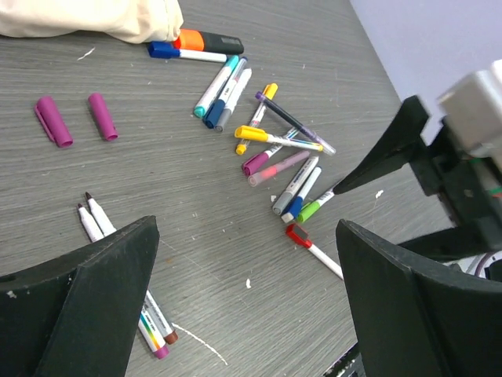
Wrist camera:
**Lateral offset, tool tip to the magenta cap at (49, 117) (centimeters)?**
left by 15.8 cm

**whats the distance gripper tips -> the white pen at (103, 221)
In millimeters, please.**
146 mm

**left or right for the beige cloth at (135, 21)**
left

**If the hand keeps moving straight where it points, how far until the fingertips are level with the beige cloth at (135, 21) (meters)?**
0.242 m

